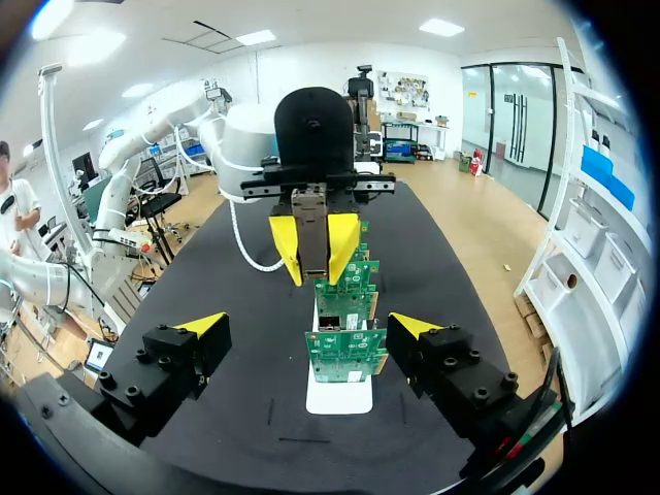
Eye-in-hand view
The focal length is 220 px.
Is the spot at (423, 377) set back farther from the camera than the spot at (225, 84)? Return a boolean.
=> false
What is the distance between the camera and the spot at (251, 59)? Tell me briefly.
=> That's 2733mm.
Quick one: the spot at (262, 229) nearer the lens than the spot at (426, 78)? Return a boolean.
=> true
